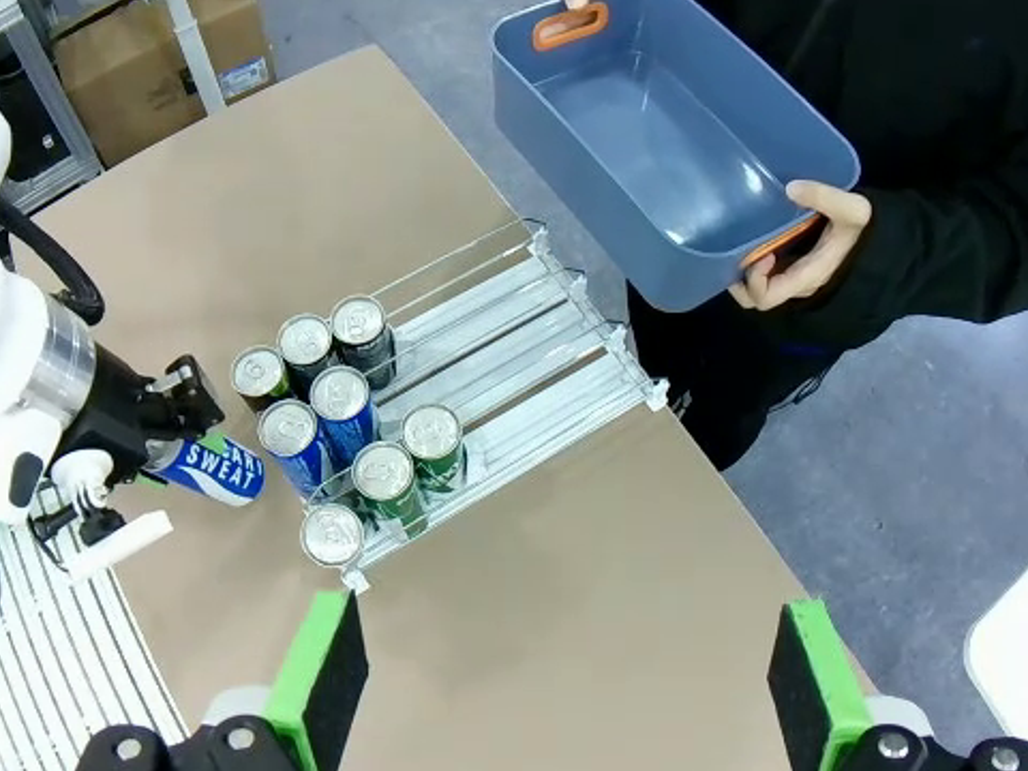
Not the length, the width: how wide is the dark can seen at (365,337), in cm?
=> 5.2 cm
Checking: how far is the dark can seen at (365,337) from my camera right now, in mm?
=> 689 mm
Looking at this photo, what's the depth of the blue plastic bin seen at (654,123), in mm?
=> 656 mm
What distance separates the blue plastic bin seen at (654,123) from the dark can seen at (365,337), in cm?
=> 32.7 cm
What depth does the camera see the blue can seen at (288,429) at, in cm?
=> 62.9 cm
